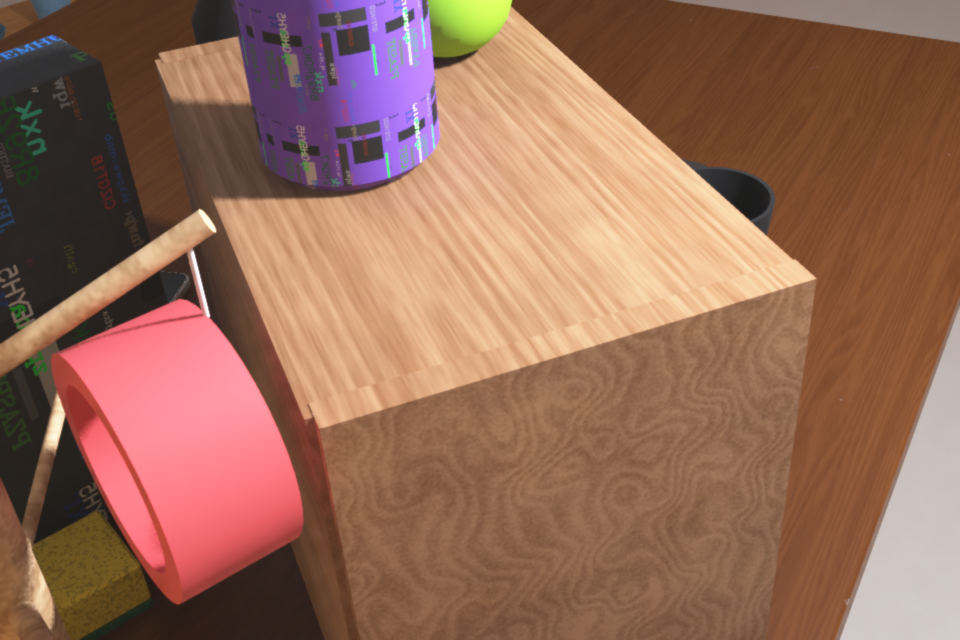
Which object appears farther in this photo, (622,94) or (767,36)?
(767,36)

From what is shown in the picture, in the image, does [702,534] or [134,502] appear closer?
[134,502]

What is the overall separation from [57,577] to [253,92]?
0.299m

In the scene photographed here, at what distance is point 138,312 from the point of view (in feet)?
2.227

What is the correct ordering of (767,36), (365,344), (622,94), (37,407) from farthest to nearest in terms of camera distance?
1. (767,36)
2. (622,94)
3. (37,407)
4. (365,344)

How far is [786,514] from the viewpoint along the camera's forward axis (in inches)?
27.50

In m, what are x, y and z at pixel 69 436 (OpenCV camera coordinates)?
(-0.238, 0.068, 0.681)

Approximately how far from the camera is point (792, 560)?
2.201ft

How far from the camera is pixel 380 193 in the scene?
21.28 inches

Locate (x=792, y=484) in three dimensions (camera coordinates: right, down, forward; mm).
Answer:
(191, 100, 718)

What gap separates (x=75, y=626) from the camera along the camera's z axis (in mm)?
640

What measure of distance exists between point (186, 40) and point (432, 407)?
38.98 inches

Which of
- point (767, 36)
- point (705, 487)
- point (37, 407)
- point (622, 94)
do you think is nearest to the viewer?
point (705, 487)

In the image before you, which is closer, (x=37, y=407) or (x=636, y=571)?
(x=636, y=571)

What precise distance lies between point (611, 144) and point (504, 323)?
147mm

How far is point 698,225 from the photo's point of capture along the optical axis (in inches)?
19.83

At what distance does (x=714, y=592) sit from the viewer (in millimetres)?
565

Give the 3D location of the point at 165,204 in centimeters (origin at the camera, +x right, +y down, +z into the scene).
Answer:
(-27.5, -10.1, 102.6)

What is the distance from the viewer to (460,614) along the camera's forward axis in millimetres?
502

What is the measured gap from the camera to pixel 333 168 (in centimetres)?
53.0

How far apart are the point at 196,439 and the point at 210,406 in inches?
0.47

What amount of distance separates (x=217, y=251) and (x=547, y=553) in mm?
241

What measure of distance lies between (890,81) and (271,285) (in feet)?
2.721
